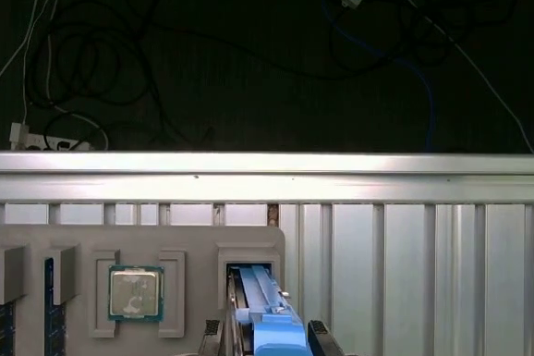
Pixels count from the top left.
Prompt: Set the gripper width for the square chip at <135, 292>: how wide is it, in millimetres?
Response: About 37 mm, judging by the image.

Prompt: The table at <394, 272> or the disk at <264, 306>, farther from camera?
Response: The table, I'd say.

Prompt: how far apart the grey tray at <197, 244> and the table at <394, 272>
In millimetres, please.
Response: 150 mm

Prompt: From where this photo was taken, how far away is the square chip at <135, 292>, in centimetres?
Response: 24.4 cm, roughly.

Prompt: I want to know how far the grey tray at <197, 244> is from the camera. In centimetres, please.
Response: 25.8 cm.

